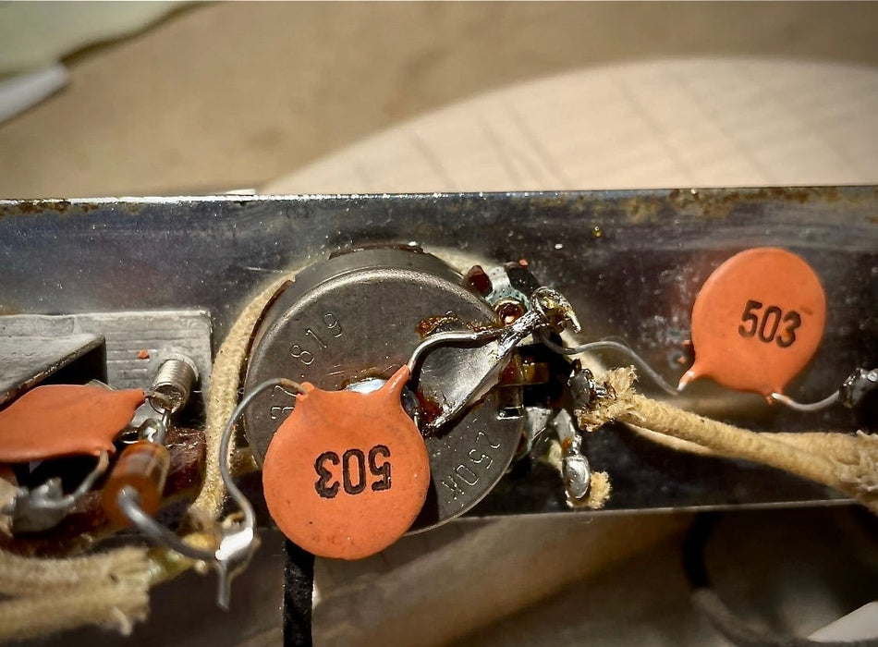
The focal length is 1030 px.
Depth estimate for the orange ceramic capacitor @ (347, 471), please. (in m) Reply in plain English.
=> The orange ceramic capacitor @ (347, 471) appears at a camera distance of 0.083 m.
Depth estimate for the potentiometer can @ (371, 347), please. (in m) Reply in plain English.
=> The potentiometer can @ (371, 347) appears at a camera distance of 0.087 m.
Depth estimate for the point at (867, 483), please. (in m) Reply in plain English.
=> The point at (867, 483) appears at a camera distance of 0.100 m.
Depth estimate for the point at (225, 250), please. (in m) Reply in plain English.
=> The point at (225, 250) appears at a camera distance of 0.099 m.
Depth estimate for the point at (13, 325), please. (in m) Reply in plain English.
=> The point at (13, 325) appears at a camera distance of 0.097 m.
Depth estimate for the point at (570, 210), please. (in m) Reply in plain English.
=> The point at (570, 210) appears at a camera distance of 0.102 m.
